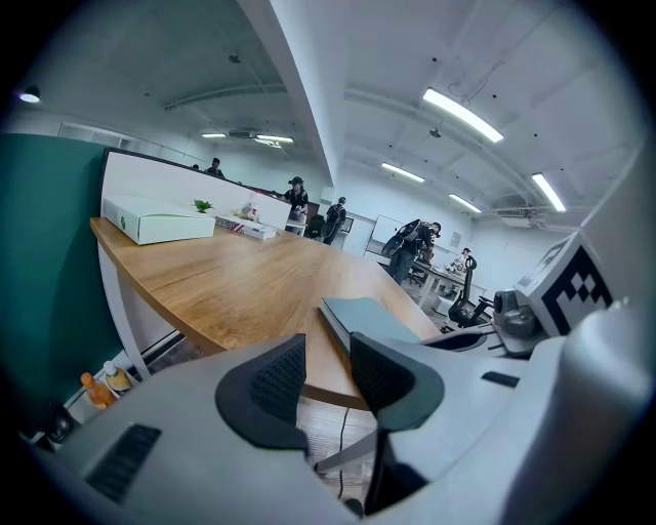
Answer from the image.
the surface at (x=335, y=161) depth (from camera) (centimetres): 362
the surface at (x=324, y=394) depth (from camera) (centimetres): 12
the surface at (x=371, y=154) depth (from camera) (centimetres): 379
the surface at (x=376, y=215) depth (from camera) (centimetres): 484
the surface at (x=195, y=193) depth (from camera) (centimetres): 55
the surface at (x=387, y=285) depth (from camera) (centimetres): 54
